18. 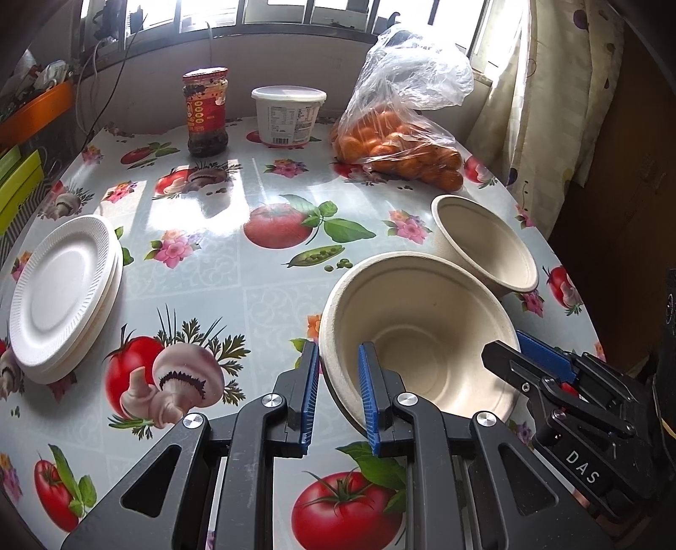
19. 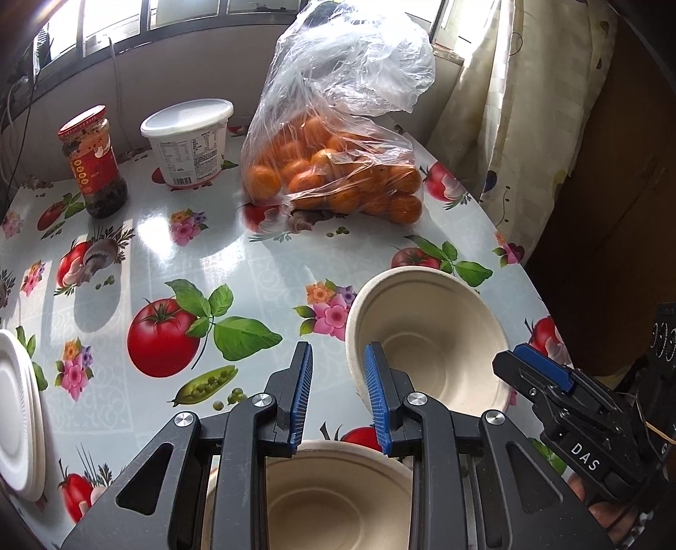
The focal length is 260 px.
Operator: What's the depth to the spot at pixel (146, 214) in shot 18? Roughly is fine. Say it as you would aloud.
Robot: two hundred thirty-four millimetres
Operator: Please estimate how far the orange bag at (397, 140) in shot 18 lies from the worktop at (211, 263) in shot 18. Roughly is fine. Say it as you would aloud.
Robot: three hundred one millimetres
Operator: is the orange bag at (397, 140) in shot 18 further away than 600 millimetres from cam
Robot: no
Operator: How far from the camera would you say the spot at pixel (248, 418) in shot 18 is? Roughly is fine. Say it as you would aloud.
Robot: sixty-nine millimetres
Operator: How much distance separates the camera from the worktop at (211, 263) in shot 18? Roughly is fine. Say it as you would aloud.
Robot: two hundred ten millimetres
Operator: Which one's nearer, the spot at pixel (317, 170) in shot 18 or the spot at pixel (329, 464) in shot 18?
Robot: the spot at pixel (329, 464) in shot 18
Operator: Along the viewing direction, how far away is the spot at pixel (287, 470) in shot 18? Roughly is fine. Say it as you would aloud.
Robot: one hundred twenty-six millimetres
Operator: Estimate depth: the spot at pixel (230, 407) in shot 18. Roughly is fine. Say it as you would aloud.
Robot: one hundred forty-four millimetres
